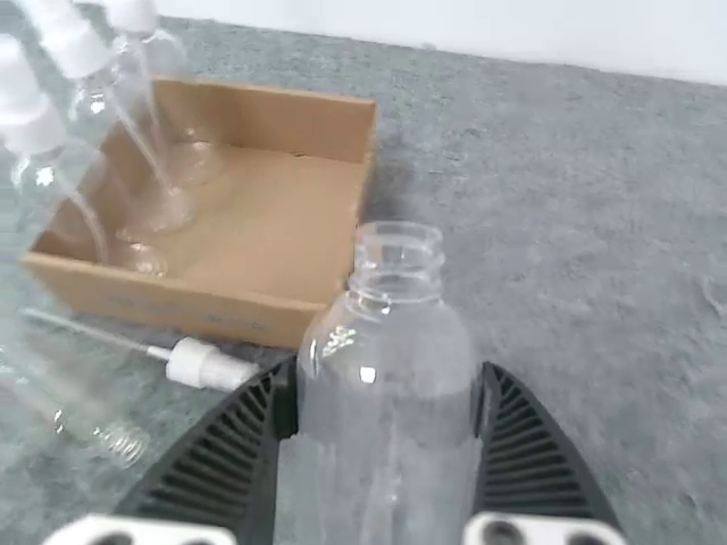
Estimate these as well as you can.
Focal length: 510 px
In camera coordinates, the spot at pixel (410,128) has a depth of 350 millimeters.
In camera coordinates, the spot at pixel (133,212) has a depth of 312 millimeters.
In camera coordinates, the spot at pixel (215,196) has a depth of 324 millimeters.
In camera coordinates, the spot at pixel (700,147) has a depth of 343 millimeters.
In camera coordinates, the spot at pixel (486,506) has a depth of 84 millimeters.
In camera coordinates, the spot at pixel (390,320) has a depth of 120 millimeters.
